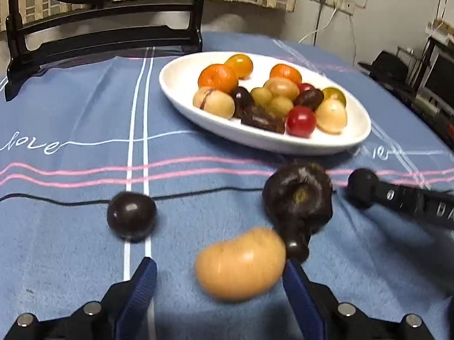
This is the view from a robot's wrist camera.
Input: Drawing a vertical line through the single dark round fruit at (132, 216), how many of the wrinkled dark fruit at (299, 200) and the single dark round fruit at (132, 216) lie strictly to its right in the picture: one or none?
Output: One.
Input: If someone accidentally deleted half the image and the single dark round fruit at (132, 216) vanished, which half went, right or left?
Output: Left.
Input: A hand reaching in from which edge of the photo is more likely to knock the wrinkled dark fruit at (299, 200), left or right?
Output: Right.
